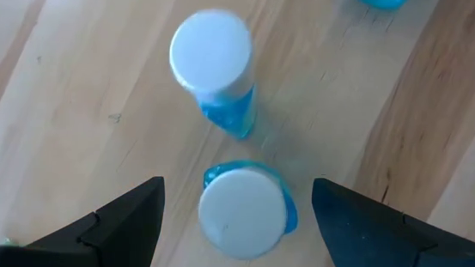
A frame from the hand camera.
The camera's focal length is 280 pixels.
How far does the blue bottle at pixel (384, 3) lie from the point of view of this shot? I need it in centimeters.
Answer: Around 14.6 centimeters
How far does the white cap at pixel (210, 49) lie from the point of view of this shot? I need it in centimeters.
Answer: Around 7.8 centimeters
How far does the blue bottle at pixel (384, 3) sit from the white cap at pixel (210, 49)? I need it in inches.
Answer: Around 4.9 inches
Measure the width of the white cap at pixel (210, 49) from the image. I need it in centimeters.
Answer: Around 2.3 centimeters
